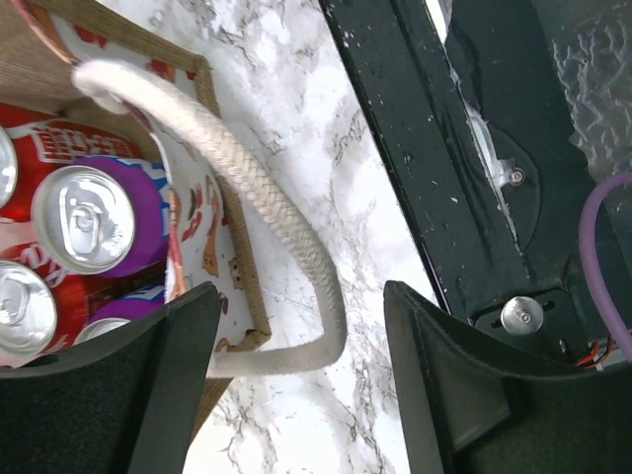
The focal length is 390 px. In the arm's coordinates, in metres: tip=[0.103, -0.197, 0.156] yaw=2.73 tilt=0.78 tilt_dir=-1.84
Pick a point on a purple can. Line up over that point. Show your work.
Purple can: pixel (100, 212)
Going straight down, the gripper lands at: (335, 246)
Gap right in the image ≈ -0.104 m
Gap up in the image ≈ 0.029 m
Image right, in the arm's axes = (cos(yaw), sin(yaw)) = (cos(2.73), sin(2.73)) = (-0.916, 0.400)
Image up, in the arm's axes = (-sin(yaw), cos(yaw)) = (-0.400, -0.916)
Move = gap right × image right + gap up × image up = -0.104 × (-0.916, 0.400) + 0.029 × (-0.400, -0.916) = (0.084, -0.068) m
Target = tip + move = (0.103, -0.197) + (0.084, -0.068) = (0.187, -0.265) m
Length of the move = √(0.084² + (-0.068)²) = 0.108 m
Lined up already (within 0.02 m)? 0.108 ≥ 0.02, so no
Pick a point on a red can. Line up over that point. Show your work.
Red can: pixel (40, 142)
Going straight down, the gripper lands at: (335, 246)
Gap right in the image ≈ -0.144 m
Gap up in the image ≈ 0.064 m
Image right, in the arm's axes = (cos(yaw), sin(yaw)) = (cos(2.73), sin(2.73)) = (-0.916, 0.400)
Image up, in the arm's axes = (-sin(yaw), cos(yaw)) = (-0.400, -0.916)
Move = gap right × image right + gap up × image up = -0.144 × (-0.916, 0.400) + 0.064 × (-0.400, -0.916) = (0.106, -0.116) m
Target = tip + move = (0.103, -0.197) + (0.106, -0.116) = (0.209, -0.313) m
Length of the move = √(0.106² + (-0.116)²) = 0.157 m
Lined up already (within 0.02 m)? 0.157 ≥ 0.02, so no
